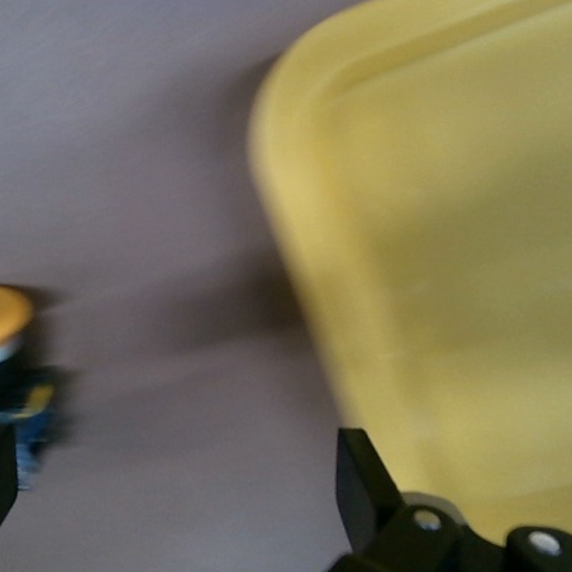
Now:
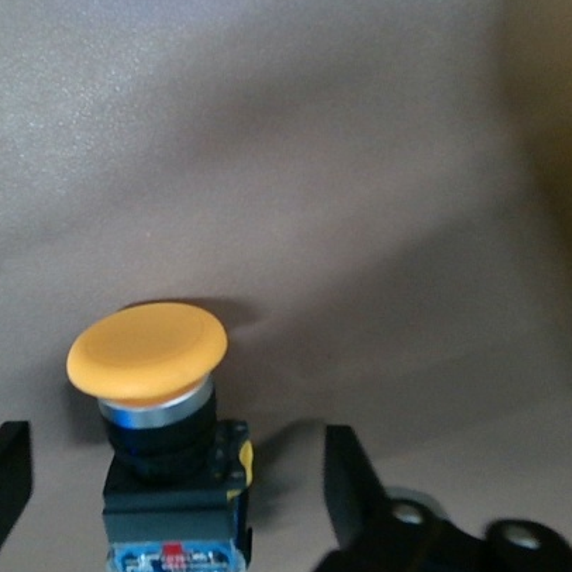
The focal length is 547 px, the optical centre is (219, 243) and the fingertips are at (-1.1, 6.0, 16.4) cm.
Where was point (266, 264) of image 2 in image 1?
[69, 268]
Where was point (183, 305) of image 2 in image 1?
[6, 290]
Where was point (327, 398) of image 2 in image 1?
[111, 358]
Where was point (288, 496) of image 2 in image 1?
[82, 424]
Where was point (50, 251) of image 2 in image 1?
out of view
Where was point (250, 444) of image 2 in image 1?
[51, 385]
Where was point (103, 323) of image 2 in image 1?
out of view
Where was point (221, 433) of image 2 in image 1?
[28, 376]
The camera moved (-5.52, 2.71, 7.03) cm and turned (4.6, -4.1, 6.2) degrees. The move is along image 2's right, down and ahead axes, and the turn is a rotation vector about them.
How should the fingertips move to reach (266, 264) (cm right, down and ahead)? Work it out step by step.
In image 1: (69, 268)
Lens distortion: small
Corrected for the turn = (69, 268) rotated by (-4.6, 4.1, -6.2) degrees = (115, 325)
Shift in x = 115 − 266 = -151 px
Pixels from centre = 115 − 219 = -104 px
Depth = (focal length × move right − pixels from centre × move ahead) ÷ shift = (547 × (-5.52) − (-104) × 7.03) ÷ (-151) = (-3019.44 − (-731.12)) ÷ (-151) = -2288.32 ÷ (-151) = 15.2 cm
Right of the camera = (x − centre x) × depth ÷ focal length = (266 − 219) × 15.2 ÷ 547 = 1.3 cm
Down from the camera = (y − centre y) × depth ÷ focal length = (264 − 243) × 15.2 ÷ 547 = 0.6 cm
From the fingertips = (right, down, depth) − fingertips = (1.3, 0.6, 15.2) − (-1.1, 6.0, 16.4) = (2.4, -5.4, -1.2) cm
If I closed now, would that point be between the fingertips? no
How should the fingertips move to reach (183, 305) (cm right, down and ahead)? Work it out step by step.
In image 1: (6, 290)
Lens distortion: small
Corrected for the turn = (6, 290) rotated by (-4.6, 4.1, -6.2) degrees = (56, 353)
Shift in x = 56 − 183 = -127 px
Pixels from centre = 56 − 219 = -163 px
Depth = (focal length × move right − pixels from centre × move ahead) ÷ shift = (547 × (-5.52) − (-163) × 7.03) ÷ (-127) = (-3019.44 − (-1145.89)) ÷ (-127) = -1873.55 ÷ (-127) = 14.8 cm
Right of the camera = (x − centre x) × depth ÷ focal length = (183 − 219) × 14.8 ÷ 547 = -1.0 cm
Down from the camera = (y − centre y) × depth ÷ focal length = (305 − 243) × 14.8 ÷ 547 = 1.7 cm
From the fingertips = (right, down, depth) − fingertips = (-1.0, 1.7, 14.8) − (-1.1, 6.0, 16.4) = (0.1, -4.3, -1.6) cm
If I closed now, would that point be between the fingertips? no
